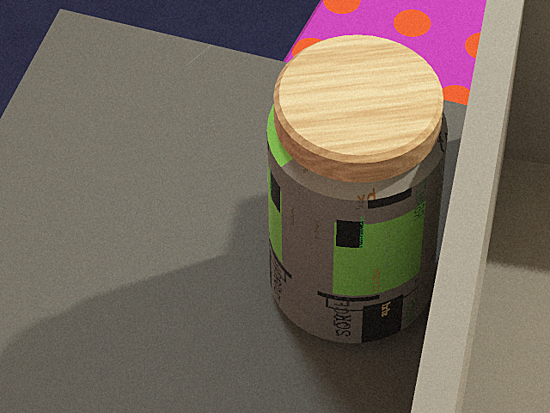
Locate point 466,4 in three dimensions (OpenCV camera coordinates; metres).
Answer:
(0.089, -0.093, 0.874)

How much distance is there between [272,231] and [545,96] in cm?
13.3

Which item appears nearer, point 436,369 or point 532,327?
point 436,369

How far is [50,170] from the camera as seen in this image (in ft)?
2.674

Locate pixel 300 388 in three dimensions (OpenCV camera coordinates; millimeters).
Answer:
(10, 72, 746)

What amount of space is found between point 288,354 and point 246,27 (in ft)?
4.149

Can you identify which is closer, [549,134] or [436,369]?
[436,369]

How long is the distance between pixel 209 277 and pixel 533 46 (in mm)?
162

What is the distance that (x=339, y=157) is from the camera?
667mm

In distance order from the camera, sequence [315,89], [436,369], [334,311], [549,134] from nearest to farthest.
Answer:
[436,369]
[315,89]
[334,311]
[549,134]

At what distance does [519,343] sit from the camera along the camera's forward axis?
0.754 m

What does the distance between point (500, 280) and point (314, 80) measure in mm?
139

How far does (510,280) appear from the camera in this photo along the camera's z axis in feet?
2.537

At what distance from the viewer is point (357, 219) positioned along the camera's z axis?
0.688m

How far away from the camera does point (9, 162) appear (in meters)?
0.818

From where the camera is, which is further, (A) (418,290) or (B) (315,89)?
(A) (418,290)

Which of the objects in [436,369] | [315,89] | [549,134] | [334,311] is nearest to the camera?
[436,369]

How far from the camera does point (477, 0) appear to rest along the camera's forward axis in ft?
2.874

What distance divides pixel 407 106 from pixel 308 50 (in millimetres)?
45

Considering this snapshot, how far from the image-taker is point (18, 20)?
200.6 cm

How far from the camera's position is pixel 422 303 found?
0.756 meters

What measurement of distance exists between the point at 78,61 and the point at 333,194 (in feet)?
0.706

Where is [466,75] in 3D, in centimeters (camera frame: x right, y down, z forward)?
(8.6, -5.9, 84.8)
